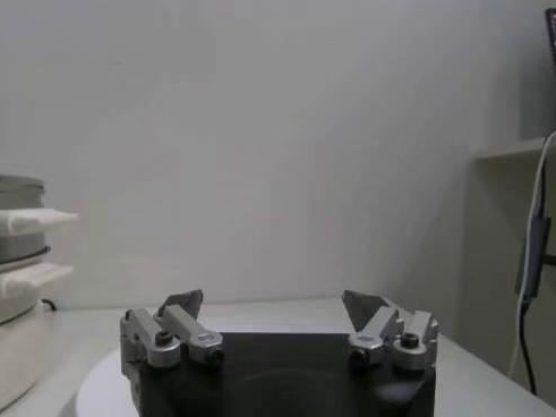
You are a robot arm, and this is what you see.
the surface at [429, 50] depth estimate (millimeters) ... 752
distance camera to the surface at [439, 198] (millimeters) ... 777
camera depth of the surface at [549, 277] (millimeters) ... 784
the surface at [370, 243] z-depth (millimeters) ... 759
